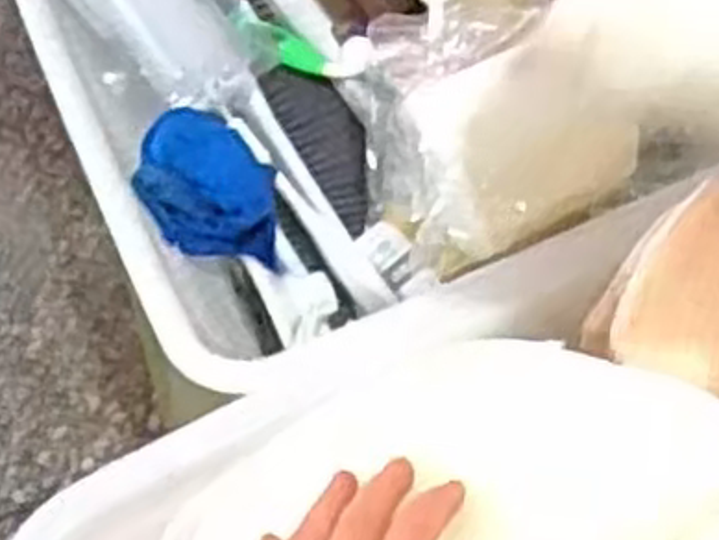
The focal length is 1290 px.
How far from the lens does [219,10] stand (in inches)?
30.92

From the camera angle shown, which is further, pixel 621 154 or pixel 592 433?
pixel 621 154

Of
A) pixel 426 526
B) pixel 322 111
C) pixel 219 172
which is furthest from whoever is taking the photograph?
pixel 322 111

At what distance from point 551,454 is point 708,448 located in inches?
2.77

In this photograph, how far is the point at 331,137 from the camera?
2.626 ft

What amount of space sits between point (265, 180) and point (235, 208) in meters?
0.024

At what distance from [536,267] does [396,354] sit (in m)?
0.084

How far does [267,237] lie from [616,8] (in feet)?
1.386

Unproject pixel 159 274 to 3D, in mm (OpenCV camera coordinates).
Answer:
(-101, 2, 667)

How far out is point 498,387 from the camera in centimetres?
61.0

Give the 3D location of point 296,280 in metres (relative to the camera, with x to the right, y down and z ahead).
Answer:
(-0.035, 0.006, 0.742)

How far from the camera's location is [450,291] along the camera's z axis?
0.643 m

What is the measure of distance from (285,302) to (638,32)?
37.6cm

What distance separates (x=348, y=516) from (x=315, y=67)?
332 millimetres

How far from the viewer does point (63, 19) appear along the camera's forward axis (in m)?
0.783

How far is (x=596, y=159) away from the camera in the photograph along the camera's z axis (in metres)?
0.647

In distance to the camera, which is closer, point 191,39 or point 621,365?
point 621,365

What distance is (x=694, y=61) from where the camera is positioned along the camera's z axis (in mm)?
357

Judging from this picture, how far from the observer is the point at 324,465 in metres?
0.601

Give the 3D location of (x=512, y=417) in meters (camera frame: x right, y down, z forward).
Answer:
(0.072, 0.068, 0.600)

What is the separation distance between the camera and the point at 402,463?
0.598 m

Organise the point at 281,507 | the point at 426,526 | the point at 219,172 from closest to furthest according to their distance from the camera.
the point at 426,526, the point at 281,507, the point at 219,172

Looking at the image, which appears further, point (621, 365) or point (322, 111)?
point (322, 111)
